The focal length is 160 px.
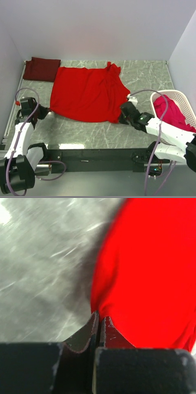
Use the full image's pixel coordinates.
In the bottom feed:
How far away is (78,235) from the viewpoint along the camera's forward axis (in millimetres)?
199

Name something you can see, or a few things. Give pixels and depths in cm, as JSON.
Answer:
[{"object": "cloth", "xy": [158, 271], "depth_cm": 28.4}]

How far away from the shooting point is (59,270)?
20.0 centimetres

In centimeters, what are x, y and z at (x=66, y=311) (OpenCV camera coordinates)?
(-4.3, 2.1, 22.4)

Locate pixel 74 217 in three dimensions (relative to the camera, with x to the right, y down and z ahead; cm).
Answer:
(-2.8, -9.2, 18.9)

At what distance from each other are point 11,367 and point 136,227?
240 mm

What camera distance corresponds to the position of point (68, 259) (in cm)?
20.2

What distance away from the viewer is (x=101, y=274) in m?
0.206

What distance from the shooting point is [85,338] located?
86 mm

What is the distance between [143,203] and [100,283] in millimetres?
136

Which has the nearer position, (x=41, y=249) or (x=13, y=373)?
(x=13, y=373)

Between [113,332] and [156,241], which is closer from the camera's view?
[113,332]

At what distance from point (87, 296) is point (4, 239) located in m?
0.120

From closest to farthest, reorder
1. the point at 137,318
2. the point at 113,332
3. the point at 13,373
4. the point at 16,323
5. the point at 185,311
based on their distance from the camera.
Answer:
1. the point at 13,373
2. the point at 113,332
3. the point at 16,323
4. the point at 137,318
5. the point at 185,311

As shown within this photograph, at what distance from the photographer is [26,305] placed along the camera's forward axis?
0.190 metres

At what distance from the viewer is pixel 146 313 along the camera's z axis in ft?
0.980

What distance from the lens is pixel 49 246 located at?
18.4cm

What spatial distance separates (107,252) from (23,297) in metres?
0.115
